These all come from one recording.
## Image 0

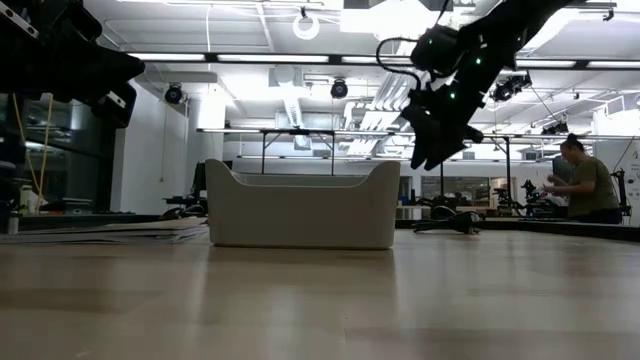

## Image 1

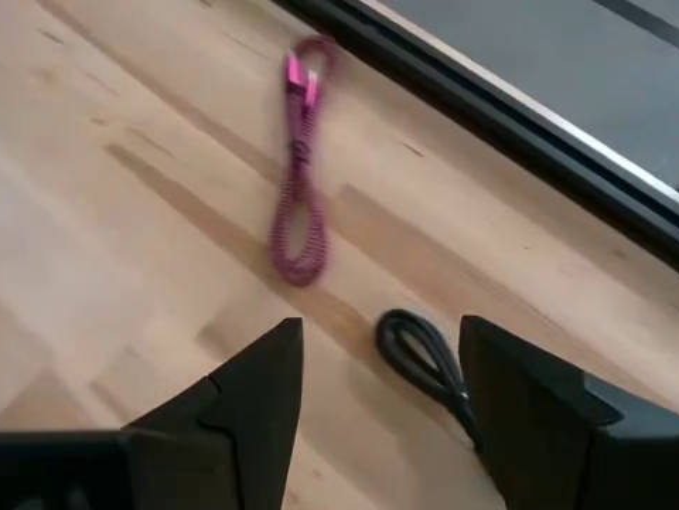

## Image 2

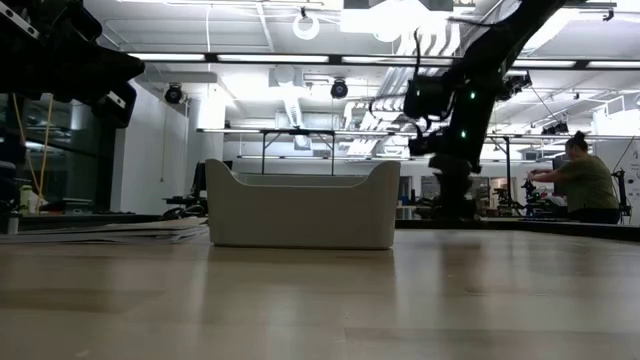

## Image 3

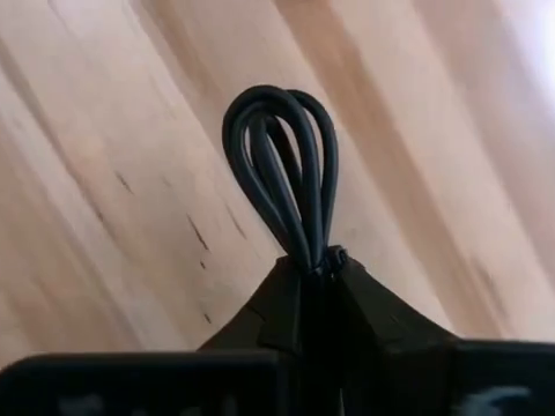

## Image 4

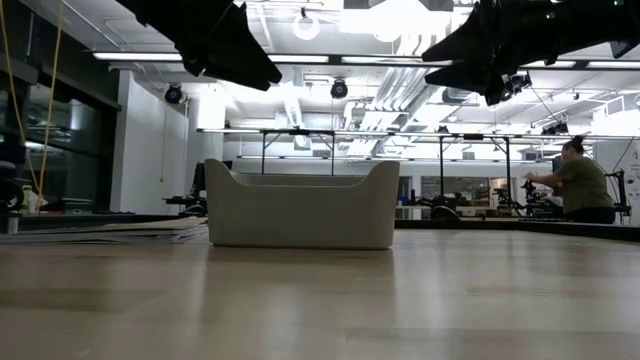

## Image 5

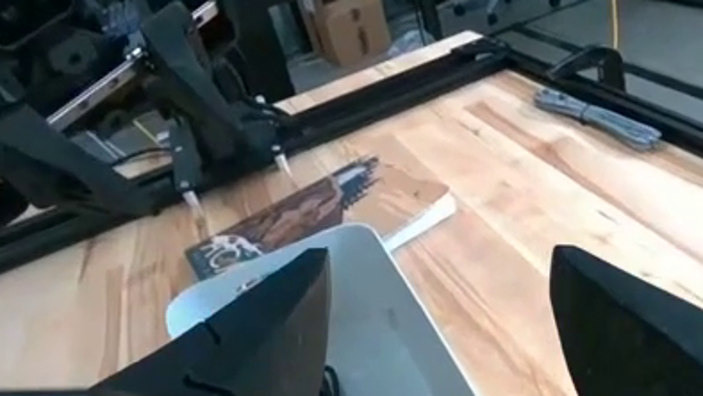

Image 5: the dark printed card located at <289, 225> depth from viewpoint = 0.551 meters
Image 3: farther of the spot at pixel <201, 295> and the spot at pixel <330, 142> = the spot at pixel <201, 295>
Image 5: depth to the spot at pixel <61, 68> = 0.276 meters
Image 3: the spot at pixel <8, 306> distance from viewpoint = 0.127 meters
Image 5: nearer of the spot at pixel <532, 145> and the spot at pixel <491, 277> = the spot at pixel <491, 277>
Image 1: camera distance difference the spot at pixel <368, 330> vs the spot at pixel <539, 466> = 0.150 meters
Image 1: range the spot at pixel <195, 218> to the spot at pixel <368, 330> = 0.104 meters
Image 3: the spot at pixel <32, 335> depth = 0.128 meters
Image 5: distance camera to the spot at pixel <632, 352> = 0.076 meters
